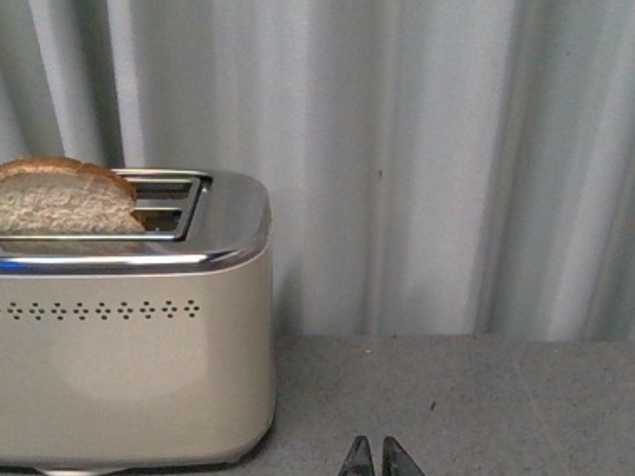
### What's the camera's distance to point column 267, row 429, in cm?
49.9

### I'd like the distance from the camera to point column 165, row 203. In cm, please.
46.5

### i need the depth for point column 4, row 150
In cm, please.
57.5

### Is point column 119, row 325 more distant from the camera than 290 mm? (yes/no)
yes

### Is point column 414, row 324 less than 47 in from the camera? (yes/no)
yes

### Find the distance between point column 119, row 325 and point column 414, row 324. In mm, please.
355

